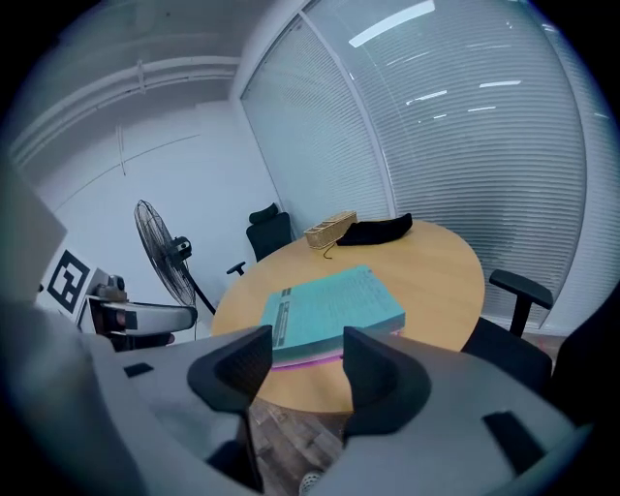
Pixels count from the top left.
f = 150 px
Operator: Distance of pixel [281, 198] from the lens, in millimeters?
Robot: 1442 millimeters.
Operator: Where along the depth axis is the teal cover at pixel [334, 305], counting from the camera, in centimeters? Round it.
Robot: 25 centimeters.
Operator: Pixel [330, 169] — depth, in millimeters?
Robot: 903 millimeters.
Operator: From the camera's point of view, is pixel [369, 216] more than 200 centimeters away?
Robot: No.
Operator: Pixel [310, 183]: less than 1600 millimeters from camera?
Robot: Yes.
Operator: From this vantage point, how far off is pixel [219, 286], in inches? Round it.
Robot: 53 inches.
